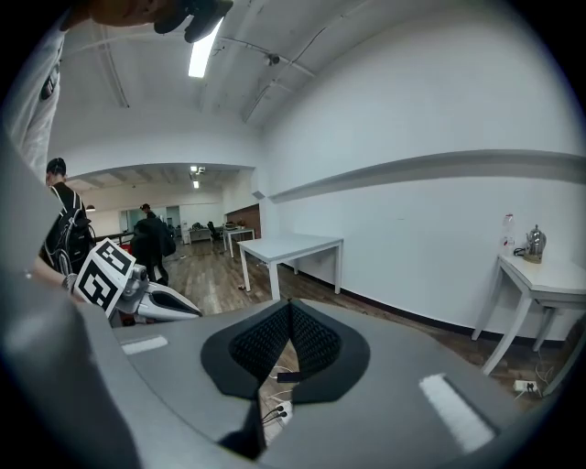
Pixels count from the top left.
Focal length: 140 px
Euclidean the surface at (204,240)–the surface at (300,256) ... 6.46 m.
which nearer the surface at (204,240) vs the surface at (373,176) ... The surface at (373,176).
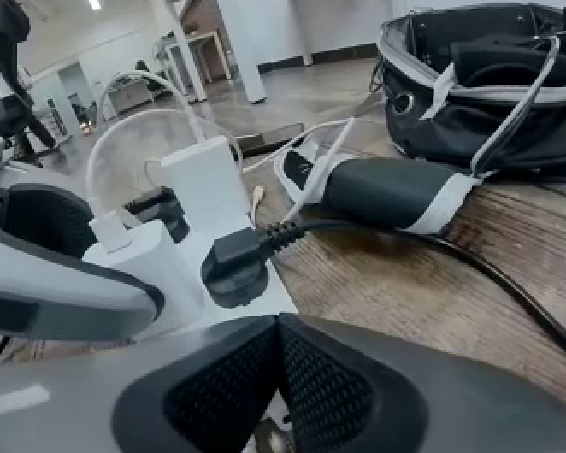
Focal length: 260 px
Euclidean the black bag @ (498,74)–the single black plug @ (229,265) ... 0.26 m.
